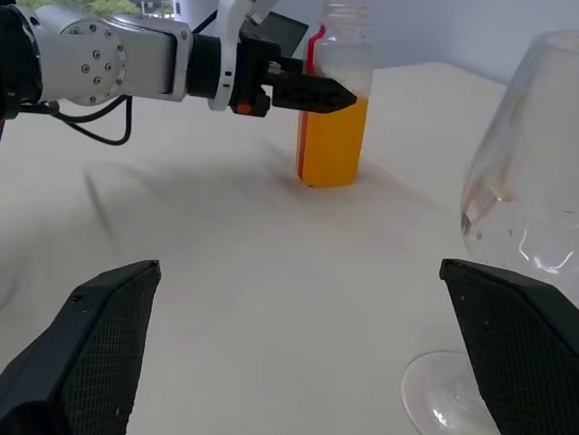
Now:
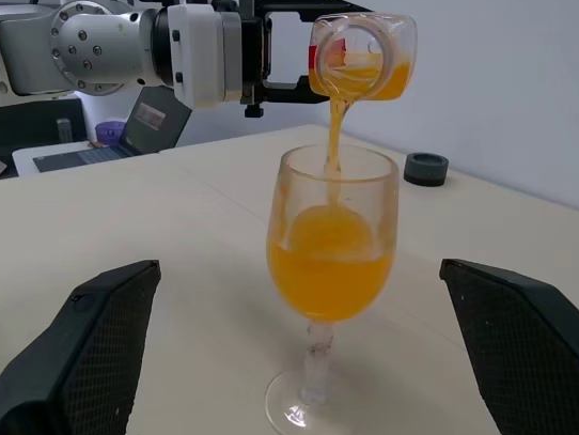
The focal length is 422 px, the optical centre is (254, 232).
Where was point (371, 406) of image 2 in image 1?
hidden
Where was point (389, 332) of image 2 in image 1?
hidden
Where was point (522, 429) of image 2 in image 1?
on the gripper
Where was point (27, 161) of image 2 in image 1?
hidden
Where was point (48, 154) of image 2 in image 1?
hidden
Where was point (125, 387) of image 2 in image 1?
on the gripper
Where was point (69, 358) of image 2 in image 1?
on the gripper
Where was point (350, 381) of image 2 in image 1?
hidden
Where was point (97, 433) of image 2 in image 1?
on the gripper
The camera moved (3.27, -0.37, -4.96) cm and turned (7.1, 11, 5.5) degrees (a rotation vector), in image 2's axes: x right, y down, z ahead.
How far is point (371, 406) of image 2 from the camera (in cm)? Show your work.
In image 1: hidden, so can't triangulate
Depth by eye: about 28.2 cm
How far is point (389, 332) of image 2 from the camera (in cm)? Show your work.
In image 1: hidden, so can't triangulate
Depth by eye: about 34.6 cm
